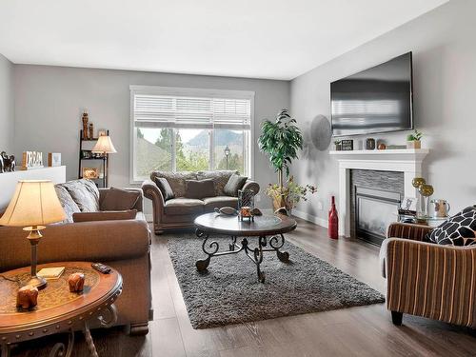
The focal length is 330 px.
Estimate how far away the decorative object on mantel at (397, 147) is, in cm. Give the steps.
Edges: (386, 147), (406, 147)
Physical size: about 23.7 cm
Size in pixels = 406 - 386 = 20 px
Distance from the camera = focal length * physical size / size in pixels = 330 * 23.7 / 20 = 391.1 cm
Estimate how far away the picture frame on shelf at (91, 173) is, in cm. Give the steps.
Edges: (81, 173), (99, 173)
Physical size: about 27.6 cm
Size in pixels = 99 - 81 = 18 px
Distance from the camera = focal length * physical size / size in pixels = 330 * 27.6 / 18 = 506.0 cm
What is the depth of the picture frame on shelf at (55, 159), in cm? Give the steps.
Edges: (54, 152), (54, 166)
Physical size: about 21.2 cm
Size in pixels = 166 - 152 = 14 px
Distance from the camera = focal length * physical size / size in pixels = 330 * 21.2 / 14 = 499.7 cm
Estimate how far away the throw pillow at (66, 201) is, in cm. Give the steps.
Edges: (59, 184), (69, 222)
Physical size: about 32.7 cm
Size in pixels = sqrt((69 - 59)^2 + (222 - 184)^2) = 39 px
Distance from the camera = focal length * physical size / size in pixels = 330 * 32.7 / 39 = 276.7 cm
